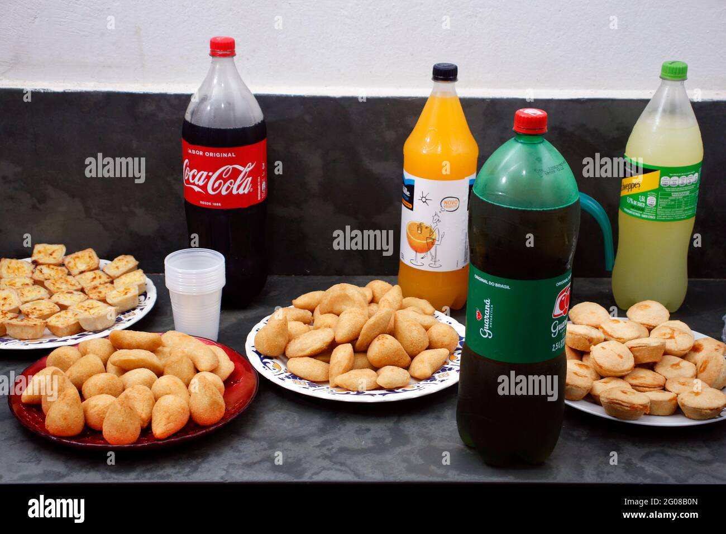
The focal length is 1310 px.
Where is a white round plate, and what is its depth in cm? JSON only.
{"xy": [329, 392], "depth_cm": 143.3}
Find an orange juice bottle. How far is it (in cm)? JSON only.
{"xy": [438, 198], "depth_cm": 158.1}
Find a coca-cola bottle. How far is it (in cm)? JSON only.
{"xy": [227, 174], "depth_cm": 158.9}
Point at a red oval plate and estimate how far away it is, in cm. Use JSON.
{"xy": [95, 440], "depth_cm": 134.7}
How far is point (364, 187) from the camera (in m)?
1.740
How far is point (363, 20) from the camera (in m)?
1.683
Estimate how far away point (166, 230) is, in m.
1.762
